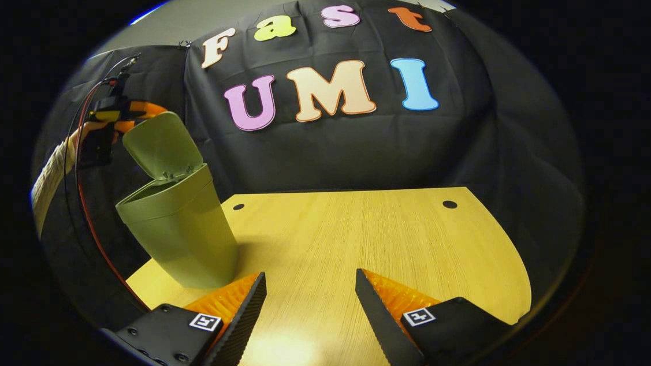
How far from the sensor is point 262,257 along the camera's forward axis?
1.394ft

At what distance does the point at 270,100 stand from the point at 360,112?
1.329 feet

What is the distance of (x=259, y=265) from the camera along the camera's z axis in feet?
1.293

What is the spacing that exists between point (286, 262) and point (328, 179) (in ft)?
1.677

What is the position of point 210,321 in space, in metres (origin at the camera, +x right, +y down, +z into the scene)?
(-0.053, 0.072, 0.052)

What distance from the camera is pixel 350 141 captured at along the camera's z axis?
0.776 metres

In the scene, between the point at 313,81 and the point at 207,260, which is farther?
the point at 313,81

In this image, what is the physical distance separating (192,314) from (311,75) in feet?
2.974

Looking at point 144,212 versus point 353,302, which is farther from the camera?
point 353,302

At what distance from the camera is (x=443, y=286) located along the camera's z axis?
10.48 inches

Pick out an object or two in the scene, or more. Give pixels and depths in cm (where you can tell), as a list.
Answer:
- wooden table (389, 241): 43.6 cm
- olive-green bin (178, 235): 24.4 cm
- red cable (91, 228)
- pale sleeve (54, 171)

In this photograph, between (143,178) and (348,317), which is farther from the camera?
(143,178)

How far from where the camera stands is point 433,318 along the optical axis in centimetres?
5.8

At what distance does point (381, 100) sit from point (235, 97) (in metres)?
0.688

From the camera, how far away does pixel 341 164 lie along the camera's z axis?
2.674 feet

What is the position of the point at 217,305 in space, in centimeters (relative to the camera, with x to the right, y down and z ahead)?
(-6.2, 8.0, 7.5)

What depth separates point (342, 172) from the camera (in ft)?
2.708

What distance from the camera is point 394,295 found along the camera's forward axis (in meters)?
0.095
